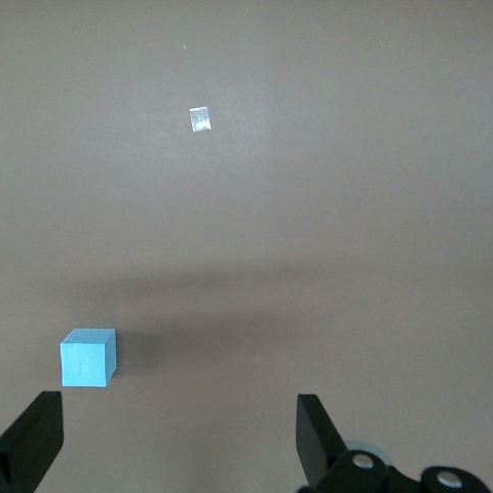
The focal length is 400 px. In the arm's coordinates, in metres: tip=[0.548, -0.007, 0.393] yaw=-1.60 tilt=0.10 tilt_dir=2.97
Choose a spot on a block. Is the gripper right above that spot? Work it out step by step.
Block: pixel (88, 357)
Going straight down, the gripper lands at: (203, 242)
Error right in the picture ≈ -0.151 m
Error up in the picture ≈ -0.139 m
Picture right, in the arm's axes = (cos(yaw), sin(yaw)) = (cos(-1.60), sin(-1.60)) = (-0.029, -1.000)
Picture up, in the arm's axes = (-sin(yaw), cos(yaw)) = (1.000, -0.029)
Move = error right · picture right + error up · picture up = -0.151 · (-0.029, -1.000) + (-0.139) · (1.000, -0.029) = (-0.135, 0.155) m
Goal = tip + move = (0.548, -0.007) + (-0.135, 0.155) = (0.413, 0.148) m
Distance to move = √((-0.135)² + 0.155²) = 0.206 m
Lined up (within 0.02 m)? 0.206 ≥ 0.02, so no
